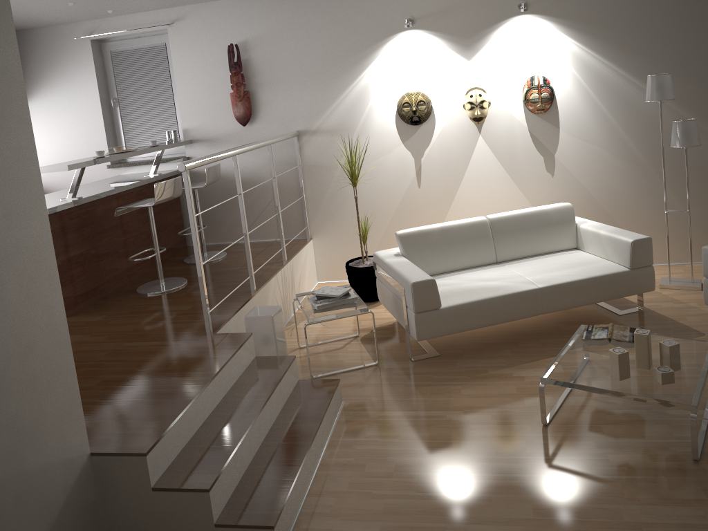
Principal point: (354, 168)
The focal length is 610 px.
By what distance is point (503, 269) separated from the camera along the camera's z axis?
4.38 meters

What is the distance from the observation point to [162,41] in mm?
6035

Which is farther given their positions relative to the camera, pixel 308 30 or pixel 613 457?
pixel 308 30

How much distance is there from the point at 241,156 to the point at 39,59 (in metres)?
2.35

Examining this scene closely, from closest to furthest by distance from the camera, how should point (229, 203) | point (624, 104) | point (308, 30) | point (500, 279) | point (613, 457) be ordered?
point (613, 457) < point (500, 279) < point (624, 104) < point (308, 30) < point (229, 203)

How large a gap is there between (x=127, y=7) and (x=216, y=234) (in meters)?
2.30

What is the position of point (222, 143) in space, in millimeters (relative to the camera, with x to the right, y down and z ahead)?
(-1288, -246, 5919)

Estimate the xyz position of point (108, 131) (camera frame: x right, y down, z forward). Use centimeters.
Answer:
(-251, -38, 619)

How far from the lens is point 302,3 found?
5.57m

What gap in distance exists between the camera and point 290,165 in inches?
229

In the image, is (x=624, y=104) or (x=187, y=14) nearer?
(x=624, y=104)

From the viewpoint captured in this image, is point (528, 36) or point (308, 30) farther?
point (308, 30)

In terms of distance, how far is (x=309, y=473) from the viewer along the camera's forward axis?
2.84 metres

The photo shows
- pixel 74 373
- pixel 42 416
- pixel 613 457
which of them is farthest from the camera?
pixel 613 457

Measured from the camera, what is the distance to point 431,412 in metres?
3.33

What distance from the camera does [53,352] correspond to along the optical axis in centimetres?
232

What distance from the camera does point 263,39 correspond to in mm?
5692

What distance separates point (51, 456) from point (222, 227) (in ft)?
12.5

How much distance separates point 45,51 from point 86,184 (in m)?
1.63

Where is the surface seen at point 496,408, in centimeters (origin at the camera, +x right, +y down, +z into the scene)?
(78, 131, 329)

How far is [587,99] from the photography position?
5.22 metres

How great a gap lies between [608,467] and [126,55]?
17.9ft

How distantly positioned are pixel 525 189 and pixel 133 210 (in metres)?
3.35
